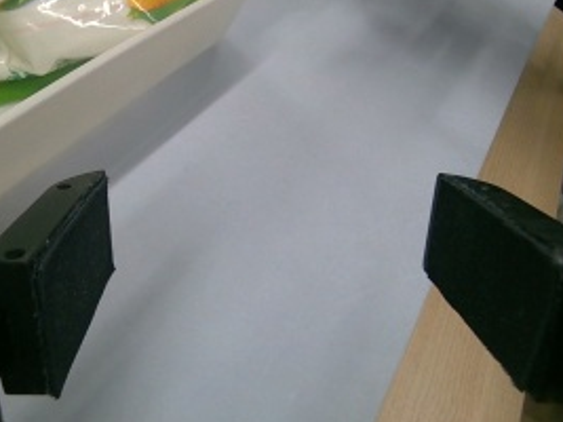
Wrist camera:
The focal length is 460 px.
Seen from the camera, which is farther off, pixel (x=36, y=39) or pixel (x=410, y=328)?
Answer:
pixel (x=410, y=328)
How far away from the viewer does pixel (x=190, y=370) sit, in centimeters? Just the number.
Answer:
15.3
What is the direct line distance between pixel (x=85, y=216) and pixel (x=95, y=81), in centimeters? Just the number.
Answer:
7.4
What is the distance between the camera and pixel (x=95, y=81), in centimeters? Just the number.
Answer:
13.9
